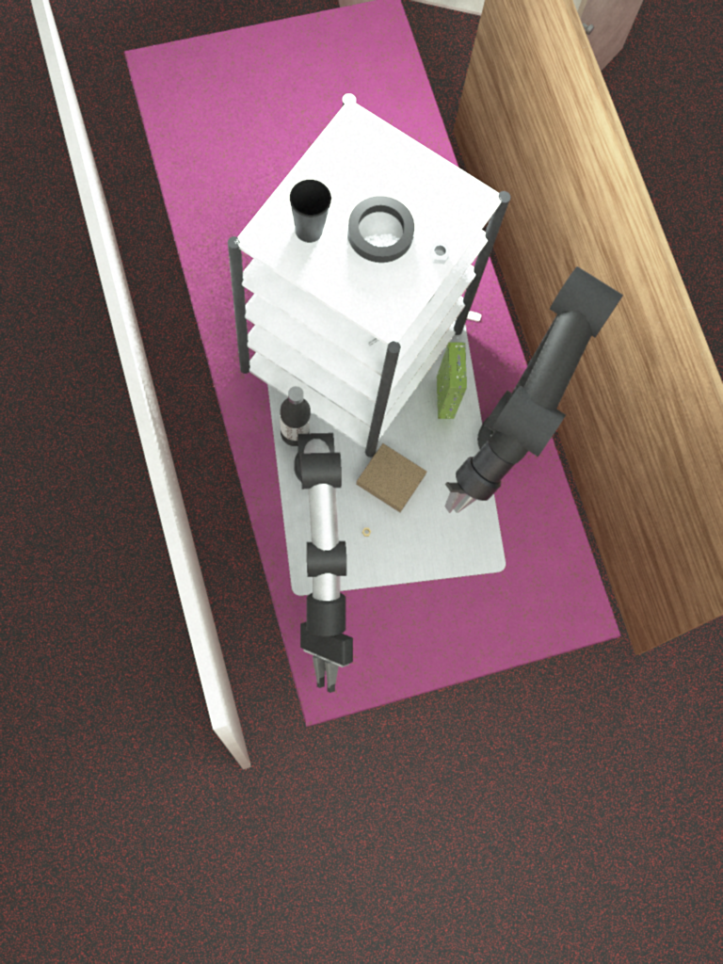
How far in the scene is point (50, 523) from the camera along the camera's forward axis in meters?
3.04

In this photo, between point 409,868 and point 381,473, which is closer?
point 381,473

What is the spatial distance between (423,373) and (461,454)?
0.19m

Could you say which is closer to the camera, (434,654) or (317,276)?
(317,276)

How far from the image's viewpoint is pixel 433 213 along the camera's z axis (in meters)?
1.98

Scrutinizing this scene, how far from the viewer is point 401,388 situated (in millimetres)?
2330

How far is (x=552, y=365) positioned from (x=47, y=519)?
159.8 centimetres

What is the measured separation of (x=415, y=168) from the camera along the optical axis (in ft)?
6.56

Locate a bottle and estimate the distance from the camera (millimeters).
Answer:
[295,416], 2286 millimeters

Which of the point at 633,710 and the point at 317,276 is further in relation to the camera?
the point at 633,710

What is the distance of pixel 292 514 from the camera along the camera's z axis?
7.866ft

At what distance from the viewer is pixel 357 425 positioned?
244.9cm

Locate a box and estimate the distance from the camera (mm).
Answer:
(391,477), 2402 mm

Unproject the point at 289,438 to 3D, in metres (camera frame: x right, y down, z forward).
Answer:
(-0.146, -0.089, 2.393)

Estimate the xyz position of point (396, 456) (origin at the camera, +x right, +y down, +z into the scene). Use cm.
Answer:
(7.2, -5.3, 241.6)

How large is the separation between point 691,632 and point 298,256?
5.458ft

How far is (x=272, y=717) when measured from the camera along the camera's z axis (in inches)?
115.62

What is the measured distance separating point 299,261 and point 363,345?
200 millimetres

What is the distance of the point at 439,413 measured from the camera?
2453mm
